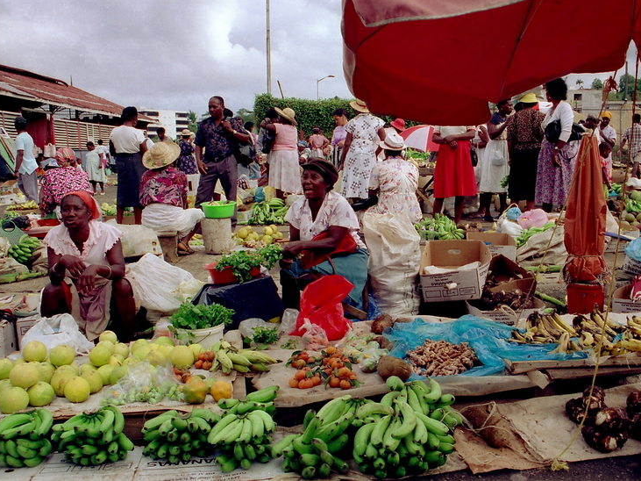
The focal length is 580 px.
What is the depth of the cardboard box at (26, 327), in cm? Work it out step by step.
Opposite edges: (39, 316), (18, 348)
Actual span ≈ 28.5 cm
Apparent span = √((39 − 18)² + (348 − 316)²) = 38 px
Distance = focal length × actual span / apparent span = 580 × 28.5 / 38 = 435.0 cm
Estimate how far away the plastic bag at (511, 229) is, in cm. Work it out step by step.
Opposite edges: (496, 223), (521, 232)
Actual span ≈ 35.7 cm
Apparent span = √((521 − 496)² + (232 − 223)²) = 27 px
Distance = focal length × actual span / apparent span = 580 × 35.7 / 27 = 766.9 cm
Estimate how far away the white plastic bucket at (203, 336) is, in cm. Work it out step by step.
Opposite edges: (176, 339), (224, 333)
Actual span ≈ 34.6 cm
Apparent span = √((224 − 176)² + (339 − 333)²) = 48 px
Distance = focal length × actual span / apparent span = 580 × 34.6 / 48 = 418.1 cm
